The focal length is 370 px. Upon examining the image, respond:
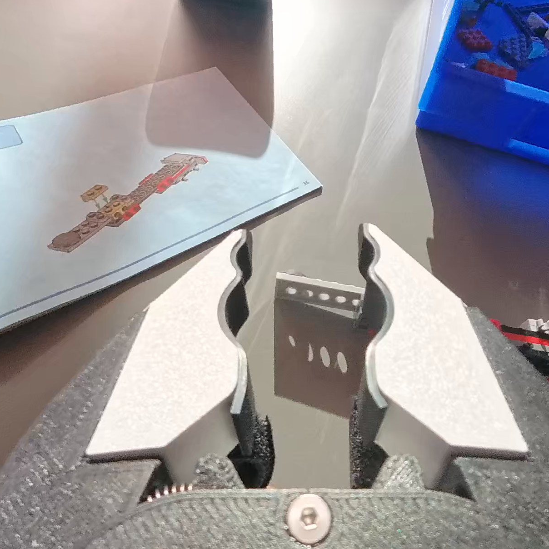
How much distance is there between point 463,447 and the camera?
0.196 feet

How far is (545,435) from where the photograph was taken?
0.198ft

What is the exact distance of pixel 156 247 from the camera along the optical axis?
191 millimetres

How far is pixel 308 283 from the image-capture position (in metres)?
0.17

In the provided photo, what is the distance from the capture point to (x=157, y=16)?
28.8cm

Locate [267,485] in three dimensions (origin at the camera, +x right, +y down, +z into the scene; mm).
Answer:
(-1, 82, 144)

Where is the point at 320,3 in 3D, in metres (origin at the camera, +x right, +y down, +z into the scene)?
(0.044, -0.240, 0.319)

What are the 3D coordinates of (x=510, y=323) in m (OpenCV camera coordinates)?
(0.127, 0.026, 0.183)

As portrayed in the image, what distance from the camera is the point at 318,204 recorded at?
21.3 centimetres

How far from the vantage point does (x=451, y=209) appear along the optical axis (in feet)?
0.71

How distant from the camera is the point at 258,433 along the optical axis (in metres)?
0.15

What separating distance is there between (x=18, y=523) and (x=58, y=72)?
271mm

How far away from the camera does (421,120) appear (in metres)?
0.24
